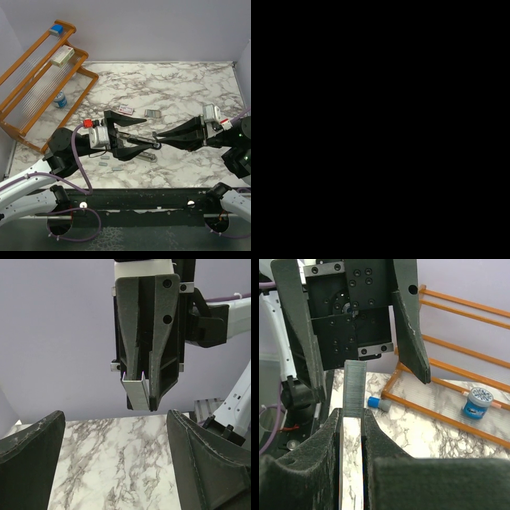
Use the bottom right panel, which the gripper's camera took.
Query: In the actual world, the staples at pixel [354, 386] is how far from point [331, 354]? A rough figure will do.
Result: The distance is about 10 centimetres.
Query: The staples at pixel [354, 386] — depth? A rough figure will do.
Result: Roughly 14 centimetres.
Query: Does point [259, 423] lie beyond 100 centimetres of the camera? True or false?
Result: false
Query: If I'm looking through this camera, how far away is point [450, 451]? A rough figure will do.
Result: 65 centimetres from the camera.
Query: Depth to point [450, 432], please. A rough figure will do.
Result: I'd say 70 centimetres.
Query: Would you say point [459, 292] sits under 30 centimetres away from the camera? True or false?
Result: false
